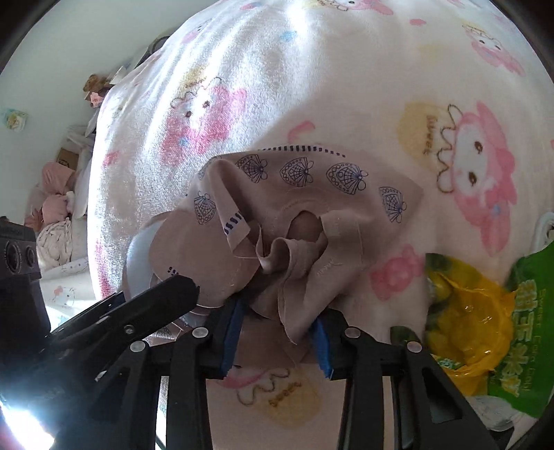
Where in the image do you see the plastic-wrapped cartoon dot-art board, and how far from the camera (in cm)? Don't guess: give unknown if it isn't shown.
unknown

